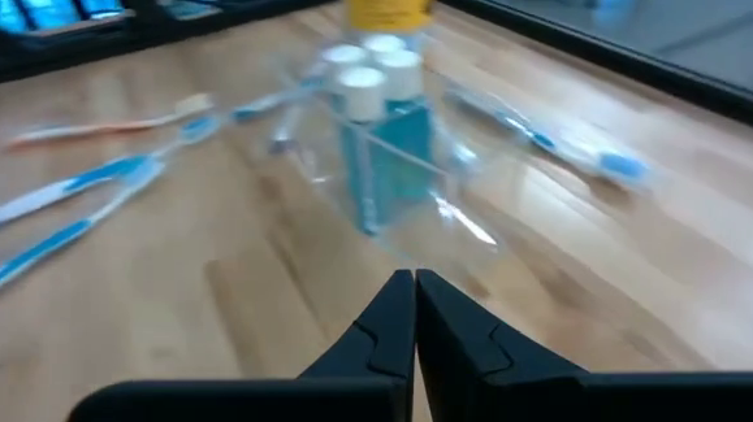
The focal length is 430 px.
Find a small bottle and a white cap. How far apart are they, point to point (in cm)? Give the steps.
Small bottle: pixel (366, 157), depth ≈ 24.0 cm
White cap: pixel (360, 79), depth ≈ 22.2 cm
Difference across the image ≈ 3.8 cm
Depth difference = 24.0 - 22.2 = 1.8 cm
Straight-line distance = √(difference across the image² + depth difference²) = √(3.8² + 1.8²) = 4.2 cm
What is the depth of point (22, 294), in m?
0.253
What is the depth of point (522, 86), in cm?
39.6
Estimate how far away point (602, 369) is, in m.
0.200
